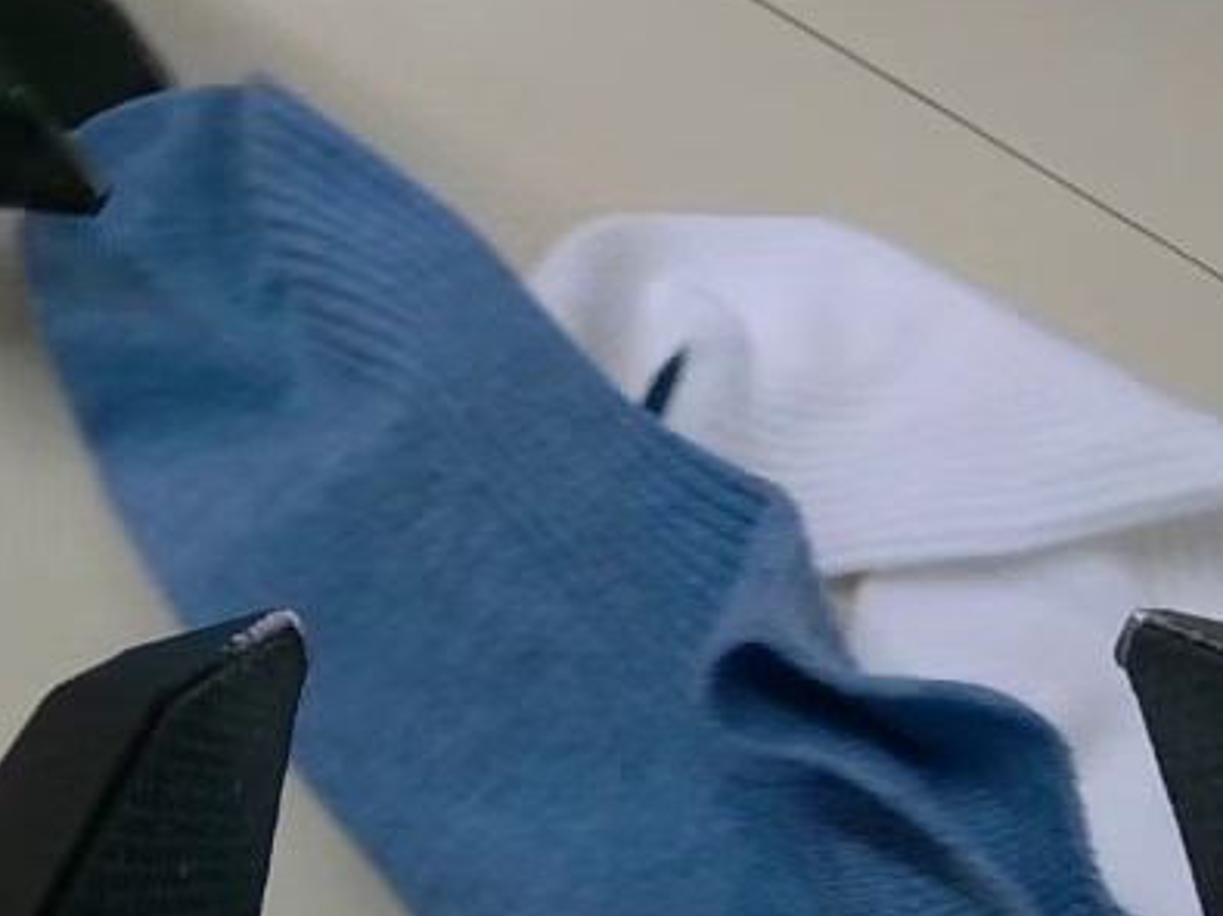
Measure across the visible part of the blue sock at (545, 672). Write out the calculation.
True span: about 7.2 cm
Endpoints: (380, 865), (722, 467)
Apparent span = sqrt((722 - 380)^2 + (865 - 467)^2) = 525 px
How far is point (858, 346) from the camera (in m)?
0.21
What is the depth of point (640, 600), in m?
0.17
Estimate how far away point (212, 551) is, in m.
0.18
